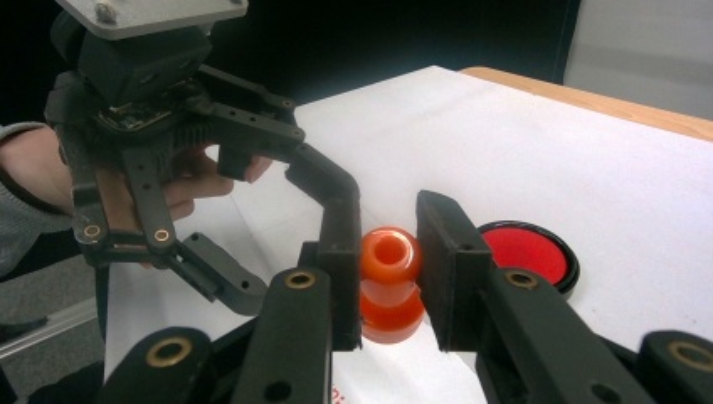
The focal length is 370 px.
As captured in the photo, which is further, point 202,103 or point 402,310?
point 202,103

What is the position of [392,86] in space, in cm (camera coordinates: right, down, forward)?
(5.5, -17.1, 54.4)

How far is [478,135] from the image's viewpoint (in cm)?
39.2

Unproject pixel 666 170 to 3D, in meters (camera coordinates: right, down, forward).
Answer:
(0.260, -0.026, 0.304)

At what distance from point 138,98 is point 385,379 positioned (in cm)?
17.6

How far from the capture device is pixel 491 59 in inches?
47.86

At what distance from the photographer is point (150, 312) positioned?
24.2 cm

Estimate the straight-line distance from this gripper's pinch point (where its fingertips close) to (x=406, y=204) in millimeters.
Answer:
199

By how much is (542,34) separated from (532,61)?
0.095 metres

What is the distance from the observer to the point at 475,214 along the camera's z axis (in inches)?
11.26

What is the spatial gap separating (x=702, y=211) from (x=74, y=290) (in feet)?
5.113

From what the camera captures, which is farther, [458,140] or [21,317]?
[21,317]

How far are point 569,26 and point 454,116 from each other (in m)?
1.341

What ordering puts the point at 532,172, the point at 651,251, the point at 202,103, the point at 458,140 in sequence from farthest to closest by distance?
the point at 458,140
the point at 532,172
the point at 651,251
the point at 202,103

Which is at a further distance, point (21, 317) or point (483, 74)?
point (21, 317)

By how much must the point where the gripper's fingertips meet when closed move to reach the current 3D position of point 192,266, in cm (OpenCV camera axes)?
(-7.3, 1.9, 3.1)

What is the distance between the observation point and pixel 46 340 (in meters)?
1.068

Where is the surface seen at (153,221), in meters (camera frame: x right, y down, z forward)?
(-0.078, 0.008, 0.140)

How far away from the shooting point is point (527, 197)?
0.968 ft

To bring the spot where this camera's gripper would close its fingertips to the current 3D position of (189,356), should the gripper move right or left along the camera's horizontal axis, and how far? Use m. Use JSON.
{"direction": "left", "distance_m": 0.034}

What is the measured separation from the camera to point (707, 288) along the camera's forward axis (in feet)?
0.683

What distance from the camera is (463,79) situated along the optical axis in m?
0.535

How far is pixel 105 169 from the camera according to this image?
0.150 m

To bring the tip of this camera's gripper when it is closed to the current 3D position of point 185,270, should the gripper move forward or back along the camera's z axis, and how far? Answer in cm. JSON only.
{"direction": "forward", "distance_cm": 2.9}

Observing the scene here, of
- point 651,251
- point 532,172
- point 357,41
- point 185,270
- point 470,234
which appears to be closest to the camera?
point 470,234

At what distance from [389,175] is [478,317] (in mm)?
277

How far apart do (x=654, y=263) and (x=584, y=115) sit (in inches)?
9.02
